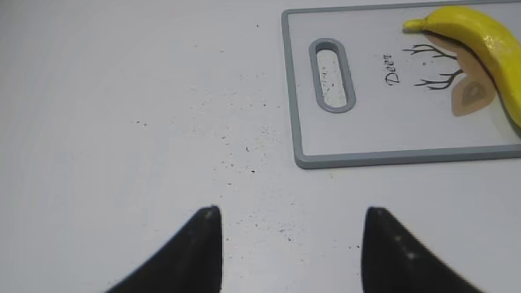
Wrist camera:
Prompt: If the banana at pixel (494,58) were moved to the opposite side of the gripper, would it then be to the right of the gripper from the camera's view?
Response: No.

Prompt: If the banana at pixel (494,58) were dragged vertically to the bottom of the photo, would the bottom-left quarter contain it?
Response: No.

